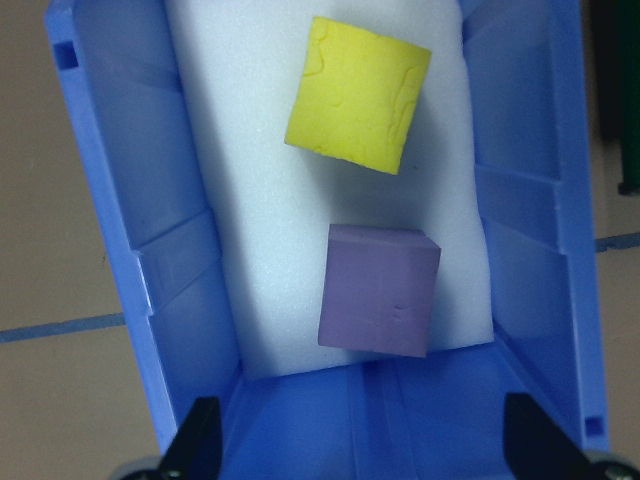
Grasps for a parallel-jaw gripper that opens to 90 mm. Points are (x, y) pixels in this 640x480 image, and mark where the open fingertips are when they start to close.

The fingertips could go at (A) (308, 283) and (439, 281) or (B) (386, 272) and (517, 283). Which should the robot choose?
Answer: A

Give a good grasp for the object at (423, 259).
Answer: [[305, 274], [442, 290]]

